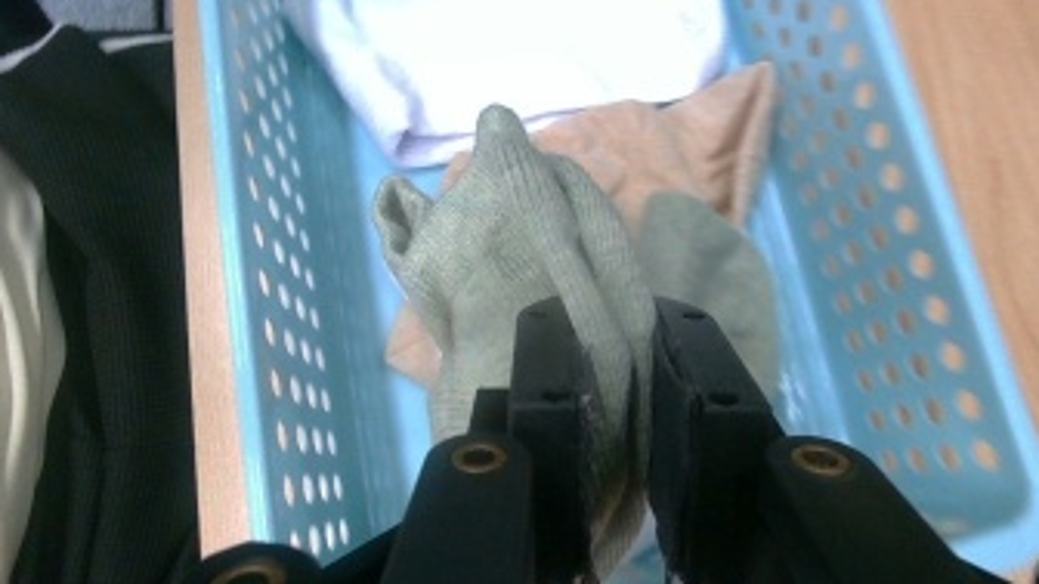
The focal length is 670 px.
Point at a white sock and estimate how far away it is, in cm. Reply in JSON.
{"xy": [508, 32], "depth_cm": 28.1}
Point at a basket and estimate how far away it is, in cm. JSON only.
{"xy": [252, 310], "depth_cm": 18.2}
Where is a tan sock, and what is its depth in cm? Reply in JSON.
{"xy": [694, 146], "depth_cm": 27.4}
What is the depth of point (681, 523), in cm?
8.1
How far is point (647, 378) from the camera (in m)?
0.097
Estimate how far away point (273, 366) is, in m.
0.190
